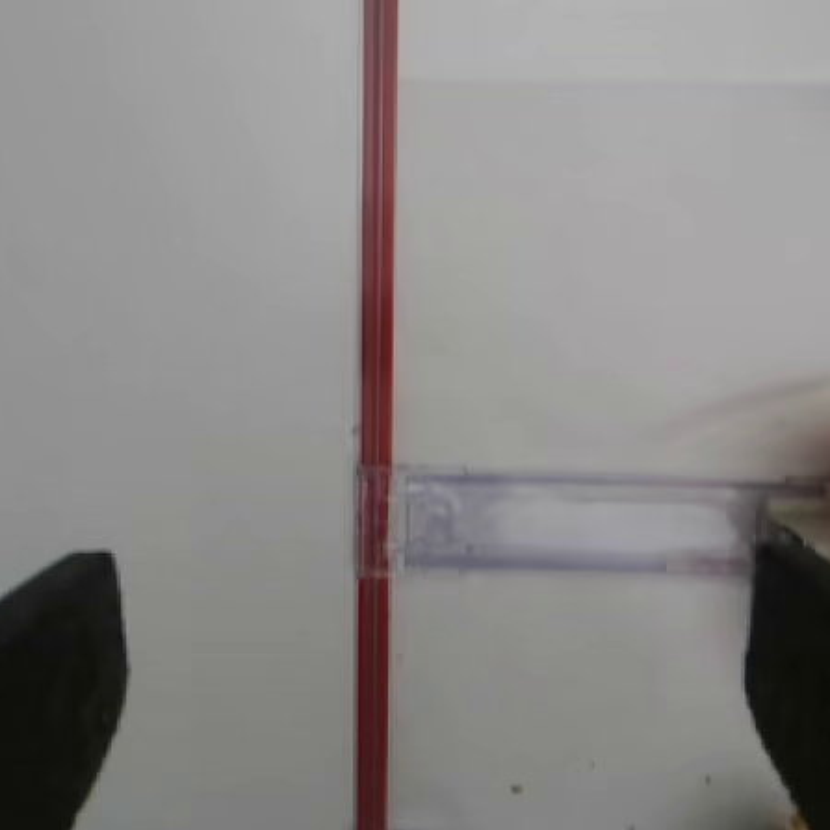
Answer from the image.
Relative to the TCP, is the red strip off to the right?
No.

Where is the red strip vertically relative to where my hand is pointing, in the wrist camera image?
Down 17.8 cm.

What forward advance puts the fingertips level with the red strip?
15.2 cm.

